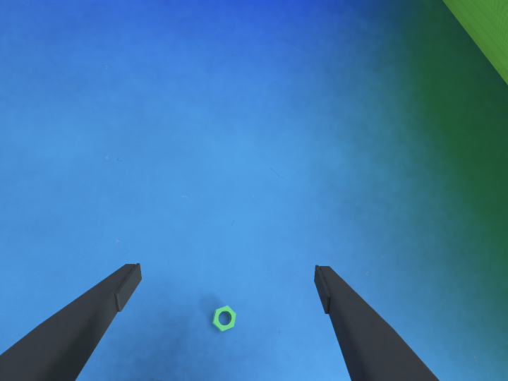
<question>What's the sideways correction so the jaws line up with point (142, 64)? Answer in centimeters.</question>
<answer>Left by 9.5 centimeters.</answer>
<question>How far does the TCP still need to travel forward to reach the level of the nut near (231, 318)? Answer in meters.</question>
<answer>Approx. 0.042 meters.</answer>
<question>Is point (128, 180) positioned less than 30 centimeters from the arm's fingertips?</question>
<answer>Yes.</answer>
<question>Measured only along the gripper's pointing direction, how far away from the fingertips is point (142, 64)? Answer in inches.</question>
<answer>Approx. 7.3 inches.</answer>
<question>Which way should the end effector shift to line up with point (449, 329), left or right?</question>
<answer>Right.</answer>
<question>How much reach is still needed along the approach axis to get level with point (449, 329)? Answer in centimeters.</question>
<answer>Approx. 7.5 centimeters.</answer>
